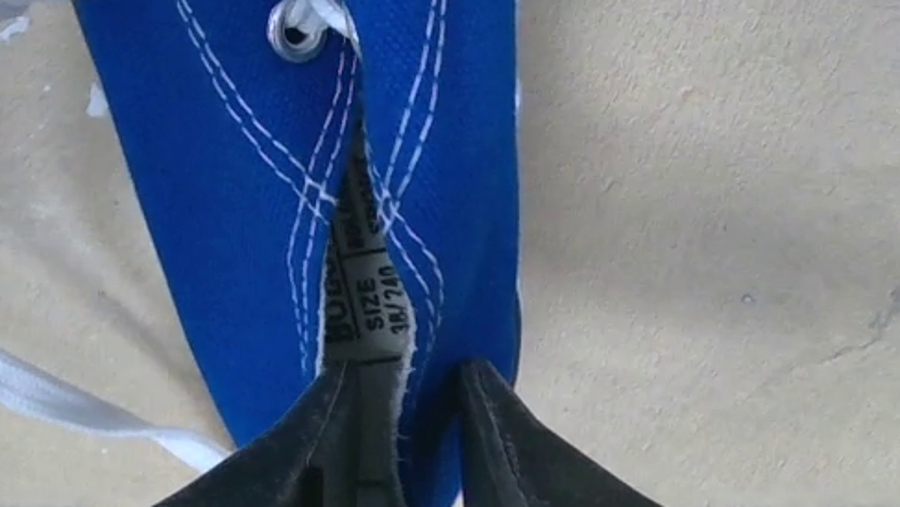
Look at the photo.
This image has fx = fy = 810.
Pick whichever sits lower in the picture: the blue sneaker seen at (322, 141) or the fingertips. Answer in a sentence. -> The fingertips are lower in the picture.
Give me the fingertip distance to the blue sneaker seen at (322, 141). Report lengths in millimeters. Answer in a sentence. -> The blue sneaker seen at (322, 141) lies roughly 47 mm from the fingertips.
